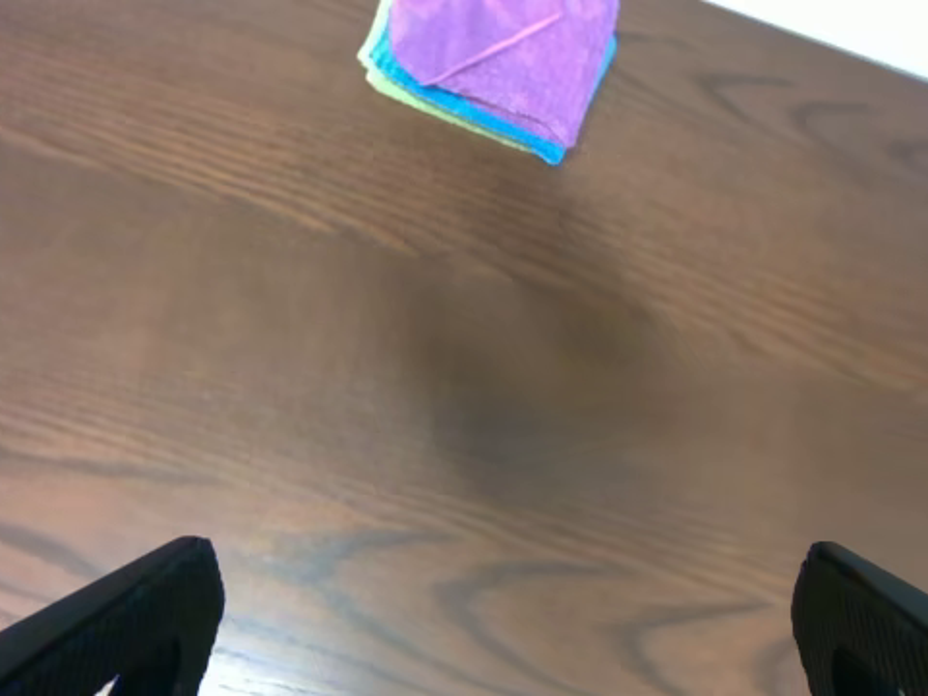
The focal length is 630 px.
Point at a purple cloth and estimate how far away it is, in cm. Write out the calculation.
Position in the image: (507, 51)
Endpoints: (410, 73), (598, 73)
Size in the image = 598 - 410 = 188 px
Real size ≈ 13.7 cm
Depth = focal length * real size / size in the image = 630 * 13.7 / 188 = 45.9 cm
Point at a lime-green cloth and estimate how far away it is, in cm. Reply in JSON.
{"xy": [377, 80], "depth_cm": 47.6}
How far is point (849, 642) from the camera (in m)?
0.081
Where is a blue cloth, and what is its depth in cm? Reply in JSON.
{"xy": [447, 99], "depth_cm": 44.9}
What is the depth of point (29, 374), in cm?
37.0
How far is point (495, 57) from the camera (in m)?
0.431
